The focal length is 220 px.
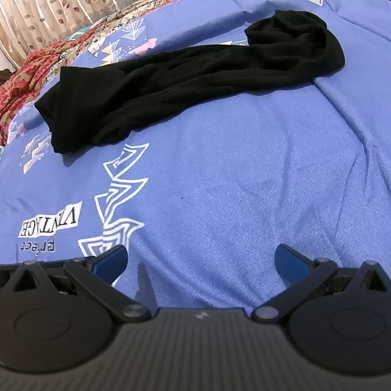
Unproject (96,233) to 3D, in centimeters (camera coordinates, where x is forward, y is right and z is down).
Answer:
(22.0, -10.5, 4.1)

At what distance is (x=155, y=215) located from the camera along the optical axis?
0.20 meters

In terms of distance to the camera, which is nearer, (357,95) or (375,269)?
(375,269)

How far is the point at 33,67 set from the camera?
2.385 ft

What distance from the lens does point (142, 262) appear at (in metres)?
0.17

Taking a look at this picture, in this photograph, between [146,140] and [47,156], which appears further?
[47,156]

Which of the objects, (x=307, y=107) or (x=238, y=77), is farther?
(x=238, y=77)

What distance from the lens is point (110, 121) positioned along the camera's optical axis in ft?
1.02

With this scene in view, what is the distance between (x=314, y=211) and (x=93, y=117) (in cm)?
32.3

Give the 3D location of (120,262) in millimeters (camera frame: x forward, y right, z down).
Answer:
(116, -42, 37)

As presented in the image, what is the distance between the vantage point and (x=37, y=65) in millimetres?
731

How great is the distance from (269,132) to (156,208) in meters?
0.13

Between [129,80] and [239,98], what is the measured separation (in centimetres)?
18.2

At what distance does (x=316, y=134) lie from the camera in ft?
0.58

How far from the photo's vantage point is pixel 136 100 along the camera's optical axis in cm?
31.1

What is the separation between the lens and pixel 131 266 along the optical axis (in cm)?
17.4

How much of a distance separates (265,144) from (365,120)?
0.346 feet
